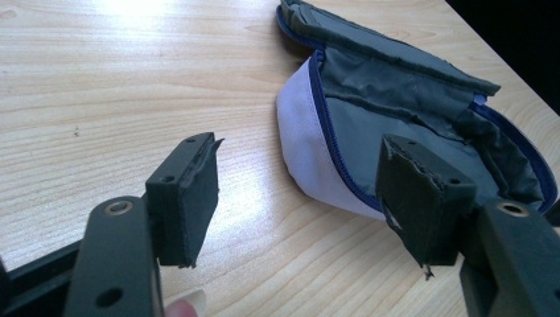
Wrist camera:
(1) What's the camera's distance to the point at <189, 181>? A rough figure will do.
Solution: It's 8 cm away.
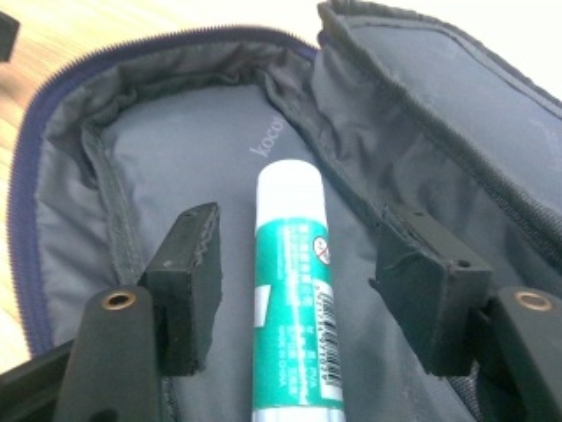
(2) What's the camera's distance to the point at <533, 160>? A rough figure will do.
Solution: It's 13 cm away.
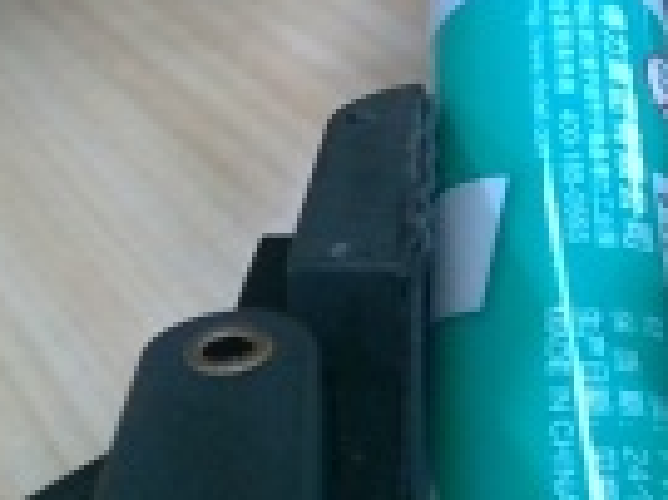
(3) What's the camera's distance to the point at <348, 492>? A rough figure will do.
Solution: It's 8 cm away.
